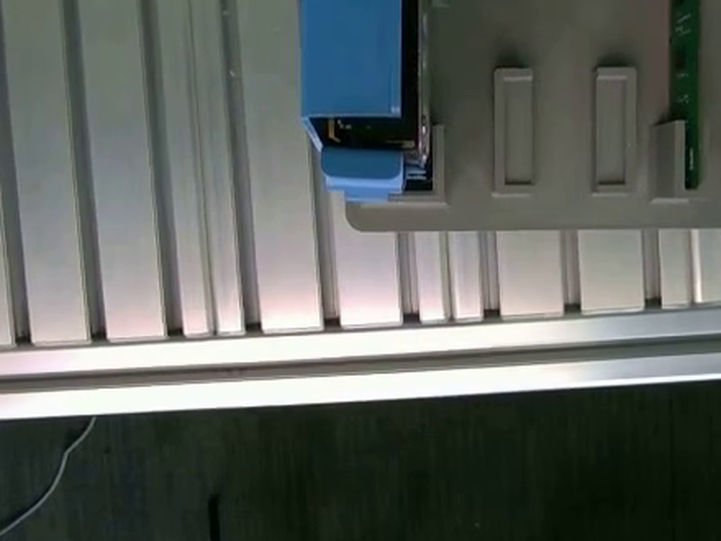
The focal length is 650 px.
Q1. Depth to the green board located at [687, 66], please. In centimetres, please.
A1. Roughly 27.4 centimetres

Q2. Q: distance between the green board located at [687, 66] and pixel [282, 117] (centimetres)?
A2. Roughly 19.1 centimetres

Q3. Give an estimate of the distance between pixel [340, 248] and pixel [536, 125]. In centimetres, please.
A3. Roughly 11.2 centimetres

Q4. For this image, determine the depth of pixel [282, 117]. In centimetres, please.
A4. Roughly 32.0 centimetres

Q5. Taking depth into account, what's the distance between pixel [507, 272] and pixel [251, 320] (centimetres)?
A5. Roughly 13.1 centimetres

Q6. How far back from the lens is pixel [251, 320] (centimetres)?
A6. Roughly 33.7 centimetres

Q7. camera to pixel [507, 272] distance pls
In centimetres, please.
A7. Roughly 31.5 centimetres

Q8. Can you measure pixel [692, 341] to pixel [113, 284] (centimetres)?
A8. Roughly 29.0 centimetres

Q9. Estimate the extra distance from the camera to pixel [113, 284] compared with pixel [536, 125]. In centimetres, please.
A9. Roughly 4.5 centimetres

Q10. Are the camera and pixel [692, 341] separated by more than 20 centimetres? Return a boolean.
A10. True

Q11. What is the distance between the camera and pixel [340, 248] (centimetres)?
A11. Roughly 32.4 centimetres

